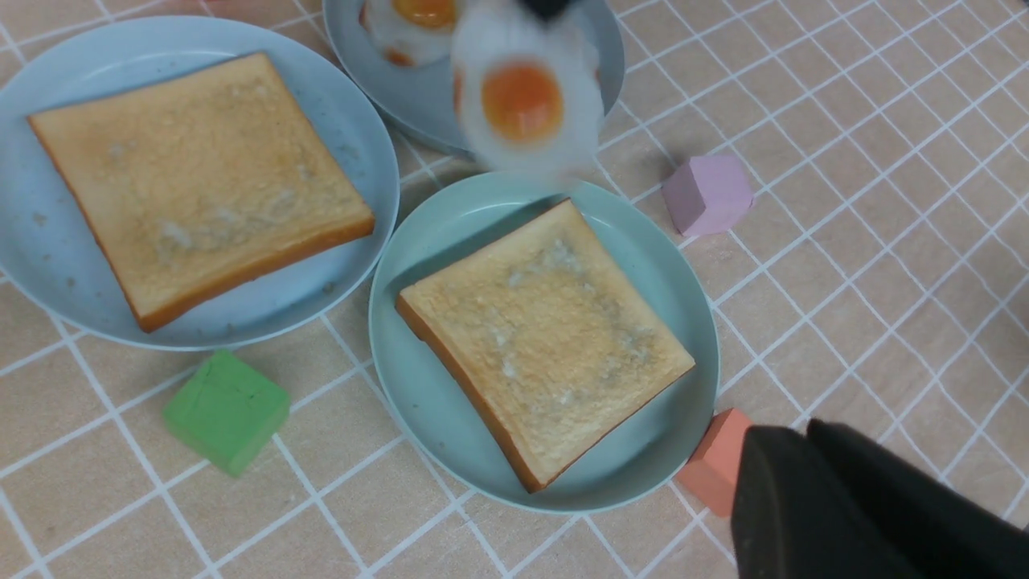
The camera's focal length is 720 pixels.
Query: With a dark bar growing down from the image's top, would the toast located at (215, 195) stay uncovered longer than the green cube located at (227, 411)?
a) no
b) yes
Result: a
Query: If every pixel's y were replaced by height minus y, which side would the toast located at (215, 195) land on, left or right?
a) right
b) left
Result: b
